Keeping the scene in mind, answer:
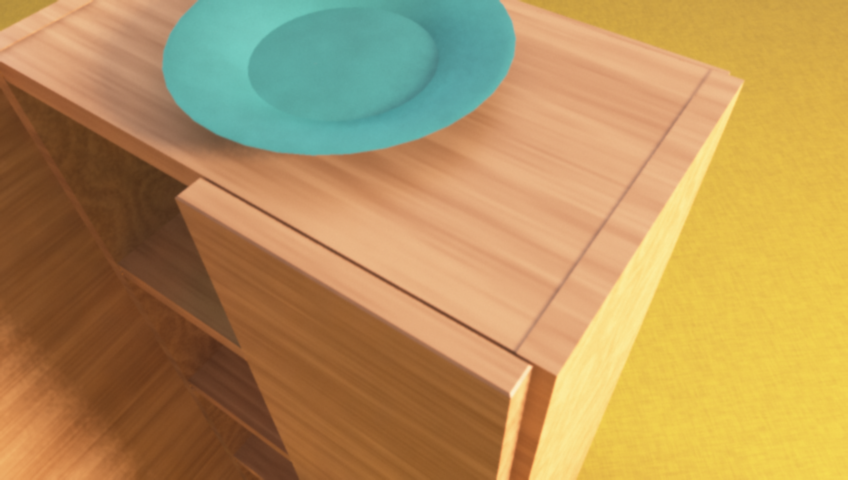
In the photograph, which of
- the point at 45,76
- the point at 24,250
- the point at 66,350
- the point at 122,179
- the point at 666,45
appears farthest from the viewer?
the point at 666,45

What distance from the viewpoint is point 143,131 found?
0.296 metres

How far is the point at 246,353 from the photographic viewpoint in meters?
0.362

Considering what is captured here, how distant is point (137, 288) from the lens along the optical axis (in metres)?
0.493

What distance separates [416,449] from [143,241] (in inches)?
11.10

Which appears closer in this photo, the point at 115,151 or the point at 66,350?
the point at 115,151

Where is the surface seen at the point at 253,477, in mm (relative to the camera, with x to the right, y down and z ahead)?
(-202, 281, 791)

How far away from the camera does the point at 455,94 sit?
0.946 ft

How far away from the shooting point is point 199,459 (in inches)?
26.91

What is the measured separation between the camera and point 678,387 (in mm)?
970

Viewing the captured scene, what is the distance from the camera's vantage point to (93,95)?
0.314 metres

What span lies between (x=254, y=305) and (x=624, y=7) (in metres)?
1.549

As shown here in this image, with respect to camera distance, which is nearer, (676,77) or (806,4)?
(676,77)

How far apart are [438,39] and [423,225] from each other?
4.62 inches

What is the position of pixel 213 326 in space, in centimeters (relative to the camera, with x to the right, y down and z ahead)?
(-13.6, 5.6, 43.1)

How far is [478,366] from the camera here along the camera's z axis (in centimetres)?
21.8

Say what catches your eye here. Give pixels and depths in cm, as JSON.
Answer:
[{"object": "plate", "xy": [335, 69], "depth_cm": 31.6}]

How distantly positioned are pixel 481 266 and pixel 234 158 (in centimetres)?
11.8
